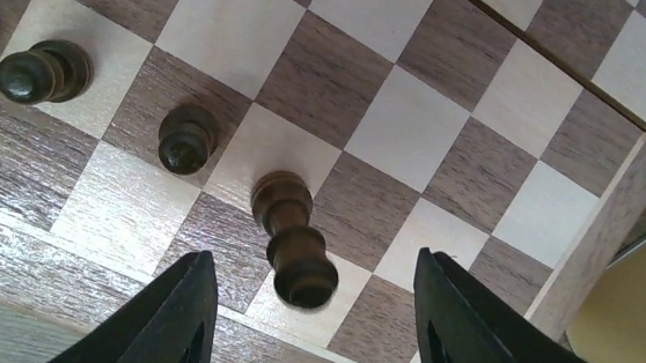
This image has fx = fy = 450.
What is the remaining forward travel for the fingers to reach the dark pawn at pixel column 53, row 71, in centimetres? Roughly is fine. roughly 2 centimetres
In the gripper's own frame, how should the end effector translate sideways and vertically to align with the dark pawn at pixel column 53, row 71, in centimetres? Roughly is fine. 6 centimetres left; 4 centimetres up
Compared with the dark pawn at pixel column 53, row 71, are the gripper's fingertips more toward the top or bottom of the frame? bottom
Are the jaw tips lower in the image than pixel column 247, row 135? yes
